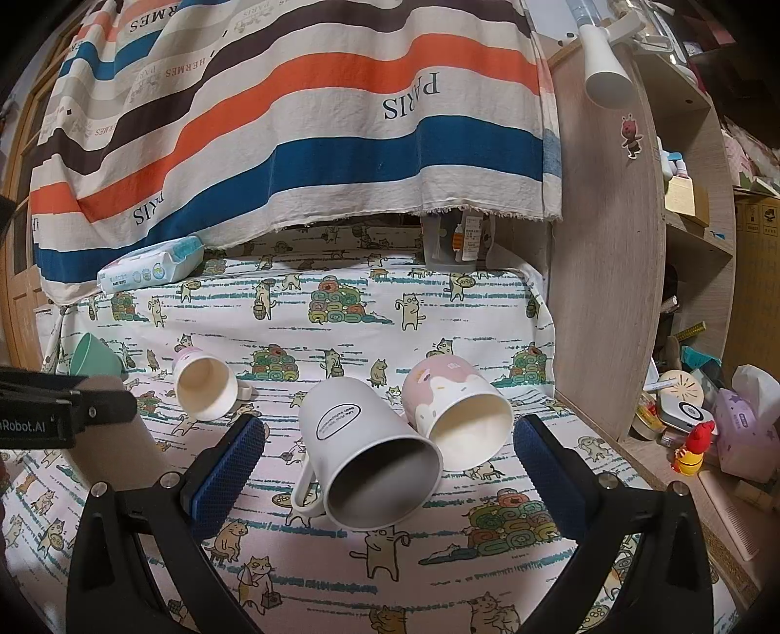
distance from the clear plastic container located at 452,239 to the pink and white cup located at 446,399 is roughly 0.225 meters
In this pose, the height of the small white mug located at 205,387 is 0.075 meters.
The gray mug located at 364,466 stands 0.082 meters high.
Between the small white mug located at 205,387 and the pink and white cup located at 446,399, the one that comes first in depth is the pink and white cup.
